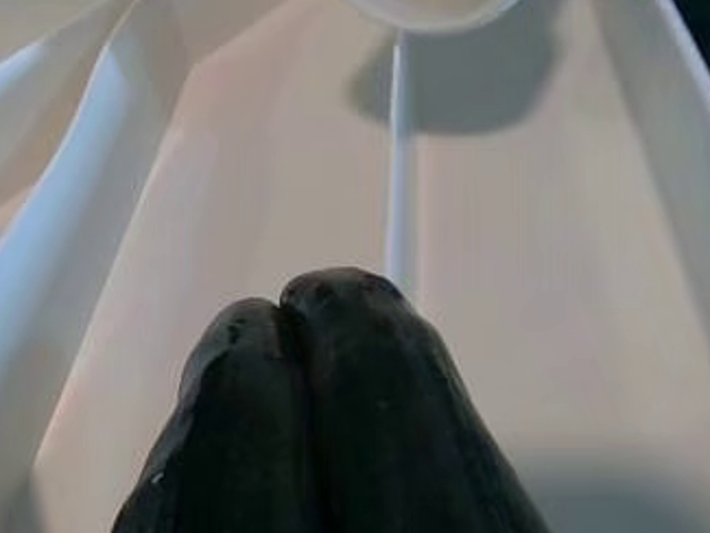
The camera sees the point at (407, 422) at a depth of 67 mm.
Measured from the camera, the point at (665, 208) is 151 mm away.
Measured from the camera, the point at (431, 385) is 71 mm away.
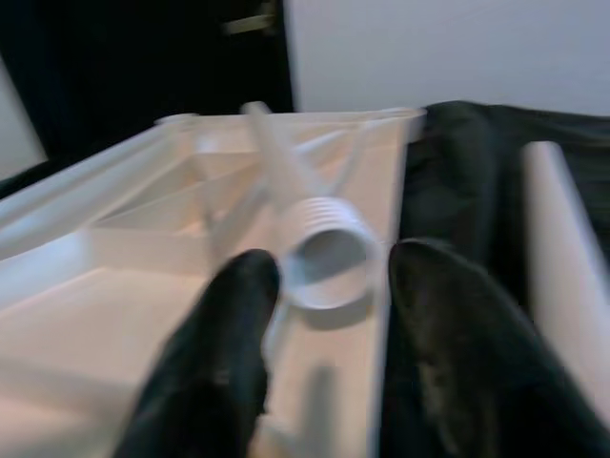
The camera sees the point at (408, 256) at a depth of 96 mm.
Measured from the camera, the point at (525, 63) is 495 mm away.
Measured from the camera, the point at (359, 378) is 136 mm away.
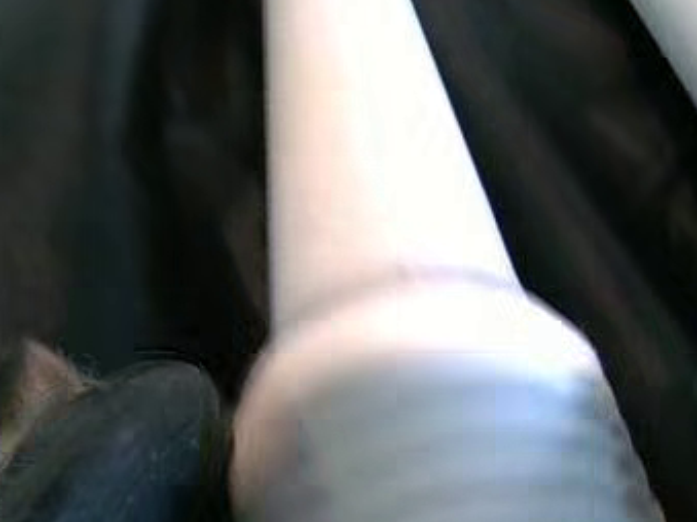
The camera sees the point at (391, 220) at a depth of 107 mm.
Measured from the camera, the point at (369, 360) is 84 mm away.
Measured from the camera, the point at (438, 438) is 77 mm away.
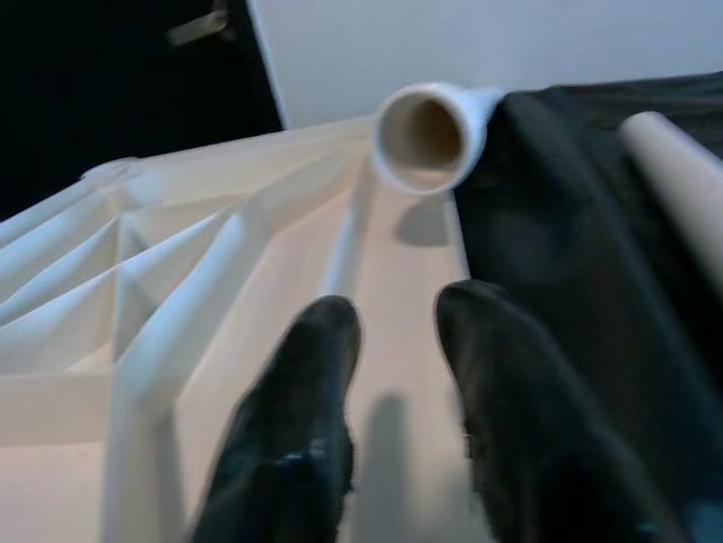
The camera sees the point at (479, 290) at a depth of 89 mm.
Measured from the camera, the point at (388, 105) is 187 mm away.
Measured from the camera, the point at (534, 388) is 62 mm away.
